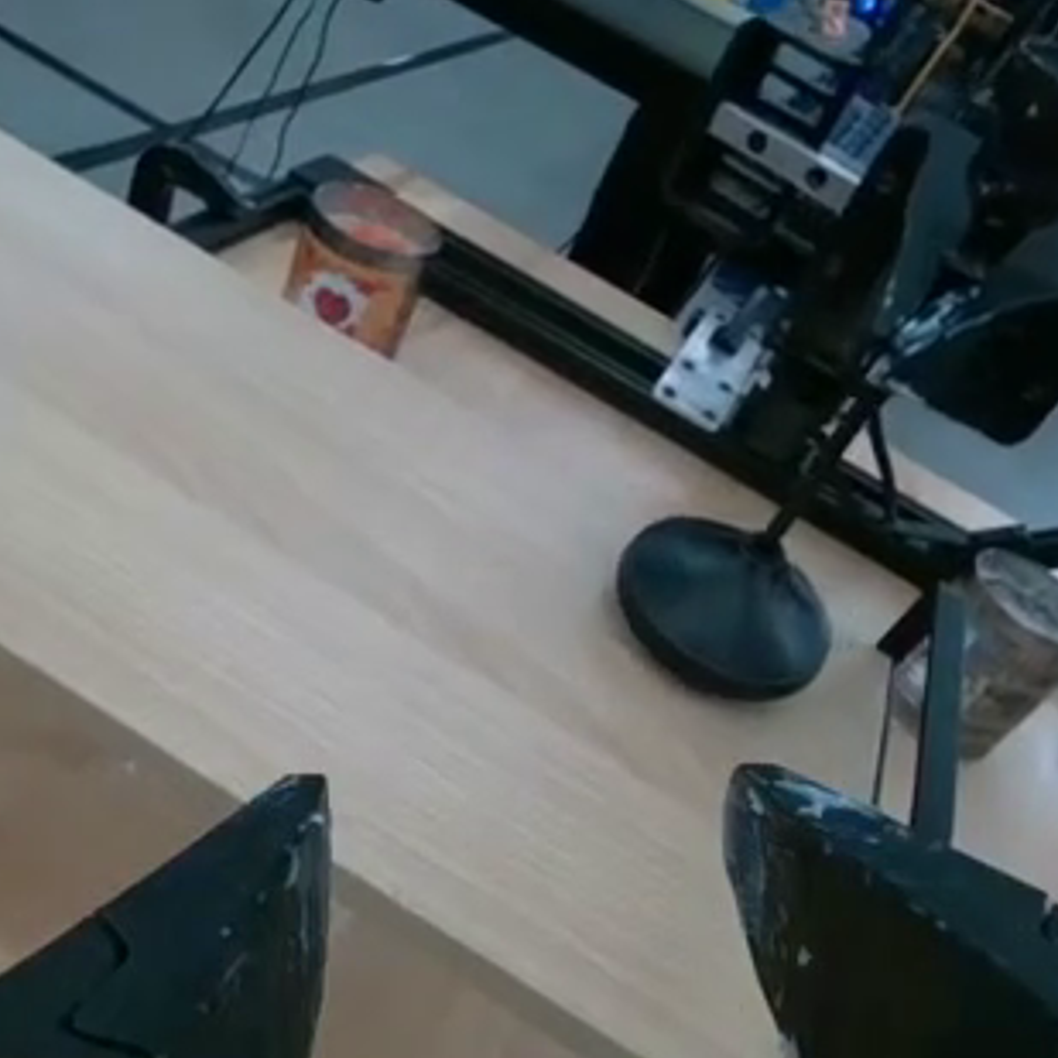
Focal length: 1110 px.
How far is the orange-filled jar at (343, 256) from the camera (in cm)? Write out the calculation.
Physical size ~ 7.0 cm
Edges: (299, 239), (417, 284)
Size in pixels = sqrt((417 - 299)**2 + (284 - 239)**2) = 126 px
Distance = focal length * physical size / size in pixels = 1110 * 7.0 / 126 = 61.7 cm
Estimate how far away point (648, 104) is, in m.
0.965
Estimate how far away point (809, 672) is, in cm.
32.6
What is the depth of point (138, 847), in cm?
39.0
